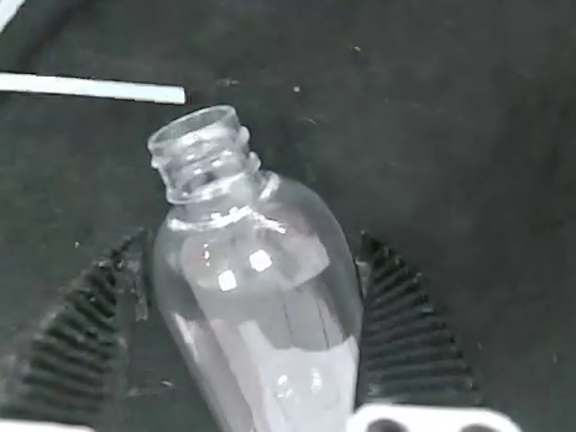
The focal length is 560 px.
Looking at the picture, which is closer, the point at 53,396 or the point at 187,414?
the point at 53,396

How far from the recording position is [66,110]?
0.417 ft

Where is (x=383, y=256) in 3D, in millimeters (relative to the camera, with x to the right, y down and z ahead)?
(20, 9, 122)

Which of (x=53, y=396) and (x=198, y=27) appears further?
(x=198, y=27)

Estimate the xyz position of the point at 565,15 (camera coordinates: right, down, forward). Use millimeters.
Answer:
(66, -48, 136)

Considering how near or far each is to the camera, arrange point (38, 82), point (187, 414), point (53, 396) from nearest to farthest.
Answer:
1. point (53, 396)
2. point (38, 82)
3. point (187, 414)

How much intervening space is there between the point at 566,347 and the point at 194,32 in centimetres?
13.5

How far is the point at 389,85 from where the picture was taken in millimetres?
136

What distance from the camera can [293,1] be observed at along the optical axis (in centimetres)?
12.6

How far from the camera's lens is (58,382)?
0.295 ft

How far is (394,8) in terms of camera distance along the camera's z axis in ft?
0.425

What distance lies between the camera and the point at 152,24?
124mm

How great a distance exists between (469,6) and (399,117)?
3.0 centimetres

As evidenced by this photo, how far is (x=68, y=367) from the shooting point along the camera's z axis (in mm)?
93

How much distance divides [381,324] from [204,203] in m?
0.043

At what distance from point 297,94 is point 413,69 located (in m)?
0.029

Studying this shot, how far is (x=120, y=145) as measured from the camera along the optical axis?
0.131m

